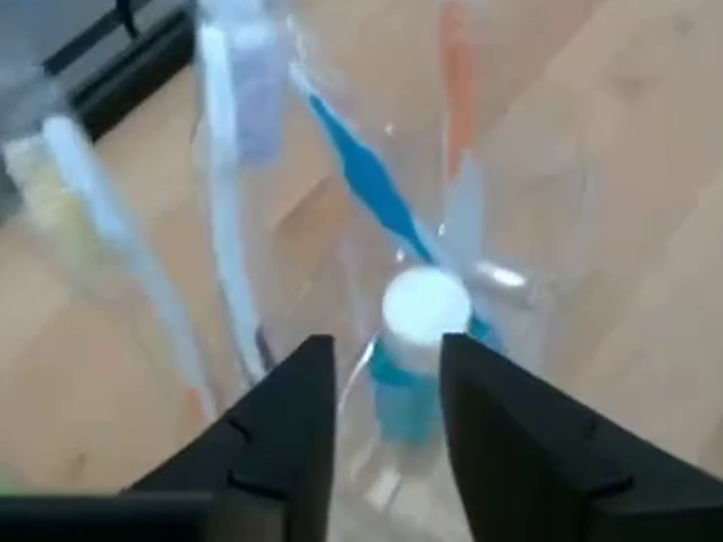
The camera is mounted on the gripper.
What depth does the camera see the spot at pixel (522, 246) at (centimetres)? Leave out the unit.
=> 27.8
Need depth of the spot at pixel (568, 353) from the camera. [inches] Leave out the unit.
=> 10.0
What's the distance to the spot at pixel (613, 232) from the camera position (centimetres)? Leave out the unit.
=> 27.8
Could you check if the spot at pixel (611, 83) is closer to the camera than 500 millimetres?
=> yes
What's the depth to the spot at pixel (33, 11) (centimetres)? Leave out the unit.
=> 165.2
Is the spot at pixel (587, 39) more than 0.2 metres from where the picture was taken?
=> yes
